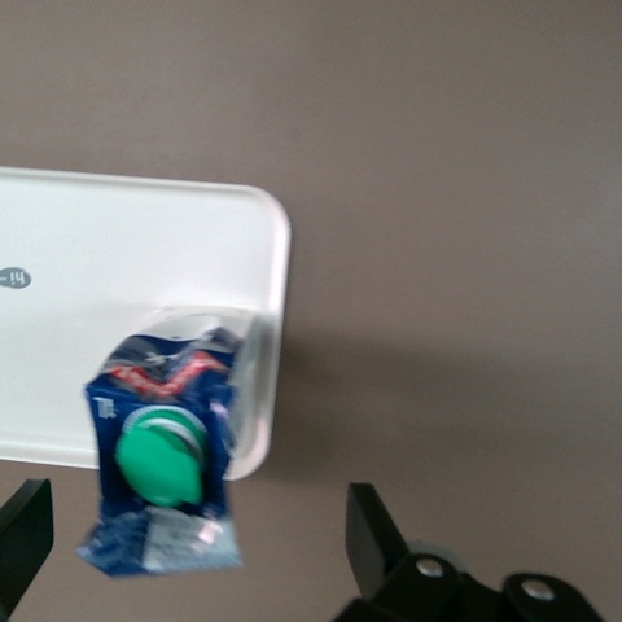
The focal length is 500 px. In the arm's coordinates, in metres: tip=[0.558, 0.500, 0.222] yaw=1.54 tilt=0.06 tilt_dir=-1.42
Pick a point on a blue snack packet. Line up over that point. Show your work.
Blue snack packet: pixel (158, 452)
Going straight down, the gripper lands at: (216, 442)
Error right in the picture ≈ -0.023 m
Error up in the picture ≈ -0.002 m
Picture right, in the arm's axes = (cos(yaw), sin(yaw)) = (cos(1.54), sin(1.54)) = (0.031, 1.000)
Picture up, in the arm's axes = (-sin(yaw), cos(yaw)) = (-1.000, 0.031)
Move = error right · picture right + error up · picture up = -0.023 · (0.031, 1.000) + (-0.002) · (-1.000, 0.031) = (0.001, -0.023) m
Goal = tip + move = (0.558, 0.500) + (0.001, -0.023) = (0.559, 0.477) m
Length of the move = √(0.001² + (-0.023)²) = 0.023 m
Lined up before moving (within 0.02 m)? 0.023 ≥ 0.02, so no
